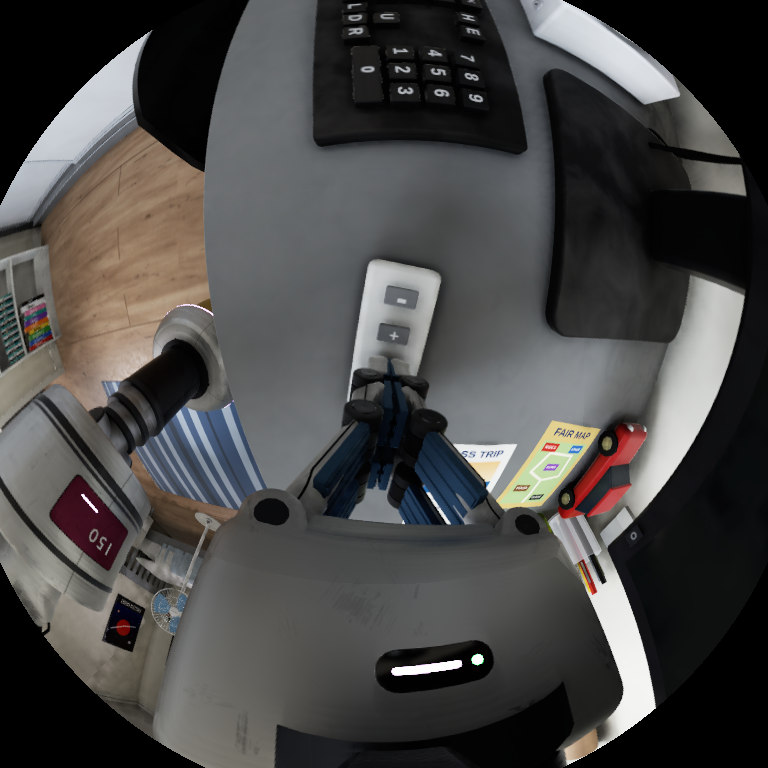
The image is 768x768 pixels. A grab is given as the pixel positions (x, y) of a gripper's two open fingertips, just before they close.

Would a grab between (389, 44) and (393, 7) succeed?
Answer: Yes

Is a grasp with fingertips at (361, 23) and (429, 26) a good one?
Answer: No

